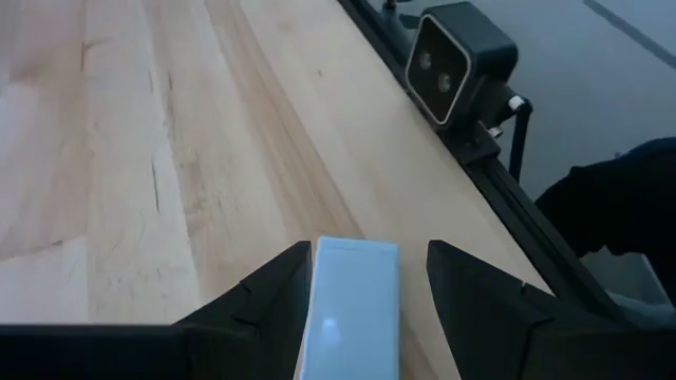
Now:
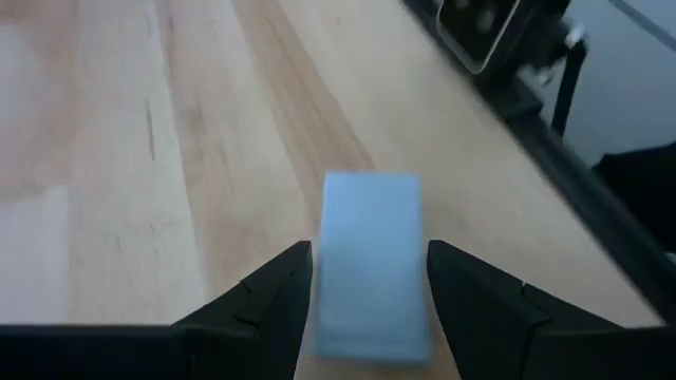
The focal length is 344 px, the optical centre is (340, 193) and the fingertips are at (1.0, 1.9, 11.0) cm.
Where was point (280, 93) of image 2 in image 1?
[270, 146]
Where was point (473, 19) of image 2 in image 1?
[435, 79]
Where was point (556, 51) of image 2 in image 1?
[503, 111]
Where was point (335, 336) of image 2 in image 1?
[319, 372]
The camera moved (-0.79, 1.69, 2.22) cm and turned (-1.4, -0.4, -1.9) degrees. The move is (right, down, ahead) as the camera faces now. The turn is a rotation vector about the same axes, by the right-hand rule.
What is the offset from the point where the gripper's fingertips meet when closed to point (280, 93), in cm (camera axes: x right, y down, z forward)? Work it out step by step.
In image 1: (270, 146)
Lens distortion: small
Corrected for the turn = (270, 146) rotated by (1.4, 0.4, 1.9) degrees = (274, 135)
Parallax in y = 135 − 93 = 42 px
Pixels from centre = 135 − 193 = -58 px
Depth = (focal length × move down − pixels from centre × move ahead) ÷ parallax = (344 × 1.69 − (-58) × 2.22) ÷ 42 = (581.36 − (-128.76)) ÷ 42 = 710.12 ÷ 42 = 16.9 cm
Right of the camera = (x − centre x) × depth ÷ focal length = (280 − 340) × 16.9 ÷ 344 = -2.9 cm
Down from the camera = (y − centre y) × depth ÷ focal length = (93 − 193) × 16.9 ÷ 344 = -4.9 cm
Offset = (right, down, depth) − fingertips = (-2.9, -4.9, 16.9) − (1.0, 1.9, 11.0) = (-3.9, -6.8, 5.9) cm
Is that point where the fingertips would close? no
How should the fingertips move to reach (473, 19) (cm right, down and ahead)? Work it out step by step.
In image 1: (435, 79)
Lens distortion: small
Corrected for the turn = (435, 79) rotated by (1.4, 0.4, 1.9) degrees = (442, 73)
Parallax in y = 73 − 19 = 54 px
Pixels from centre = 73 − 193 = -120 px
Depth = (focal length × move down − pixels from centre × move ahead) ÷ parallax = (344 × 1.69 − (-120) × 2.22) ÷ 54 = (581.36 − (-266.4)) ÷ 54 = 847.76 ÷ 54 = 15.7 cm
Right of the camera = (x − centre x) × depth ÷ focal length = (473 − 340) × 15.7 ÷ 344 = 6.1 cm
Down from the camera = (y − centre y) × depth ÷ focal length = (19 − 193) × 15.7 ÷ 344 = -7.9 cm
Offset = (right, down, depth) − fingertips = (6.1, -7.9, 15.7) − (1.0, 1.9, 11.0) = (5.1, -9.8, 4.7) cm
Is that point where the fingertips would close? no
